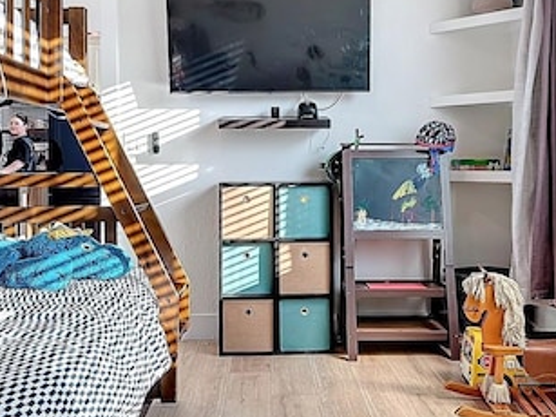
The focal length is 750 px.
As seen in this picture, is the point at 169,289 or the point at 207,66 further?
the point at 207,66

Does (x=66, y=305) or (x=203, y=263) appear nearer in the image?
(x=66, y=305)

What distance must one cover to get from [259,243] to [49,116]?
187cm

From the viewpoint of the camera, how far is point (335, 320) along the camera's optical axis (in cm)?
374

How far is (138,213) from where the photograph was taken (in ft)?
9.75

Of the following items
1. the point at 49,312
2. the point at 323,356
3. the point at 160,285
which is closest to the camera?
the point at 49,312

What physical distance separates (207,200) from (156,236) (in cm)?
98

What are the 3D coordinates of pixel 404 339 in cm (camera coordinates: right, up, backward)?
(60, -62, -361)

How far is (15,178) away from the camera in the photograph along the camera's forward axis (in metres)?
3.04

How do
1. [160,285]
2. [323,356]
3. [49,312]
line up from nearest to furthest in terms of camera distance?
[49,312] < [160,285] < [323,356]

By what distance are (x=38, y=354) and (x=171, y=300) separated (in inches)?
39.5

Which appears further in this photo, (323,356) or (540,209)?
(323,356)

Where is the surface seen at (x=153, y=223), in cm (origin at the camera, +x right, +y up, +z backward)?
(-49, -6, -297)

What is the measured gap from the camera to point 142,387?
83.6 inches

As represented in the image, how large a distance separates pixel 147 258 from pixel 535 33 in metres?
1.80

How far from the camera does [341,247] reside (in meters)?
3.81

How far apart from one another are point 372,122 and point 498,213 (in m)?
0.82

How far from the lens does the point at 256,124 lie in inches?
143

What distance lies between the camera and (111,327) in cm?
210

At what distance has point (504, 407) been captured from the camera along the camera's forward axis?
280cm

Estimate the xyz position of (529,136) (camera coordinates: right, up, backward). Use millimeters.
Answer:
(1052, 301, -3101)

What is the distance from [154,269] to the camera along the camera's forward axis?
2.73m

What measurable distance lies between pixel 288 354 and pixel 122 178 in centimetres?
121
